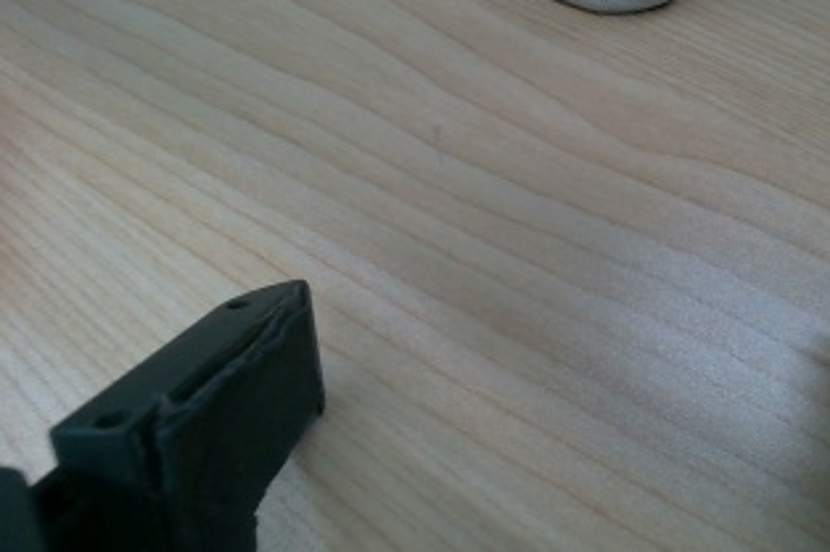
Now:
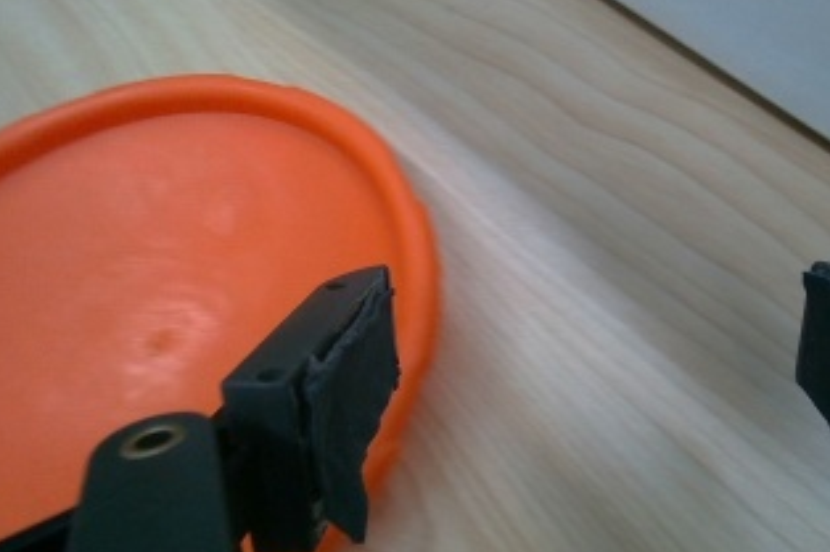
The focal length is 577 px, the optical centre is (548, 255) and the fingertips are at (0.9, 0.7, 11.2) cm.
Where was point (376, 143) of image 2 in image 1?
out of view
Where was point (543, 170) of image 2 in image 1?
[106, 11]
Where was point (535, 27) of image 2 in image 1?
out of view
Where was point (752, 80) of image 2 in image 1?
out of view
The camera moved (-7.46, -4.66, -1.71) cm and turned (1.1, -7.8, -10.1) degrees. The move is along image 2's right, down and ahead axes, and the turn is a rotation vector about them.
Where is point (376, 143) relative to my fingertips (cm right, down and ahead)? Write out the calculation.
Match in image 1: out of view, so can't triangulate
Depth by eye ≈ 15.9 cm
Right of the camera = (x − centre x) × depth / focal length = (376 − 548) × 15.9 / 577 = -4.7 cm
Down from the camera = (y − centre y) × depth / focal length = (143 − 255) × 15.9 / 577 = -3.1 cm
From the fingertips = (right, down, depth) − fingertips = (-4.7, -3.1, 15.9) − (0.9, 0.7, 11.2) = (-5.6, -3.8, 4.7) cm
Between the fingers? no
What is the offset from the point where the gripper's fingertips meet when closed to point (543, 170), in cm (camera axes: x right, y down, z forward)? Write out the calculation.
Match in image 1: (106, 11)
Lens distortion: small
Corrected for the turn = (106, 11) rotated by (-1.1, 7.8, 10.1) degrees = (265, -17)
Parallax in x = 265 − 543 = -278 px
Pixels from centre = 265 − 548 = -283 px
Depth = (focal length × move right − pixels from centre × move ahead) / parallax = (577 × (-7.46) − (-283) × (-1.71)) / (-278) = (-4304.42 − 483.93) / (-278) = -4788.35 / (-278) = 17.2 cm
Right of the camera = (x − centre x) × depth / focal length = (543 − 548) × 17.2 / 577 = -0.1 cm
Down from the camera = (y − centre y) × depth / focal length = (170 − 255) × 17.2 / 577 = -2.5 cm
From the fingertips = (right, down, depth) − fingertips = (-0.1, -2.5, 17.2) − (0.9, 0.7, 11.2) = (-1.0, -3.2, 6.0) cm
Between the fingers? no
